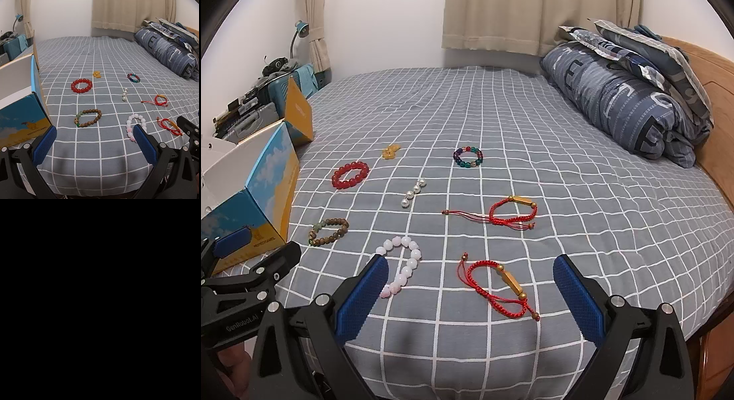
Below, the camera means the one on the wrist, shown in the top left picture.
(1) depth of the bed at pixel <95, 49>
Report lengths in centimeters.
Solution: 74.9
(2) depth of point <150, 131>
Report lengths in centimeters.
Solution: 20.1
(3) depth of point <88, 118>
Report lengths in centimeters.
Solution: 22.7
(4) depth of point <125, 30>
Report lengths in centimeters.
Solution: 87.2
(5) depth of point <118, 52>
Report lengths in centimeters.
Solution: 73.8
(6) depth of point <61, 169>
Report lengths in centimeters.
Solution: 13.3
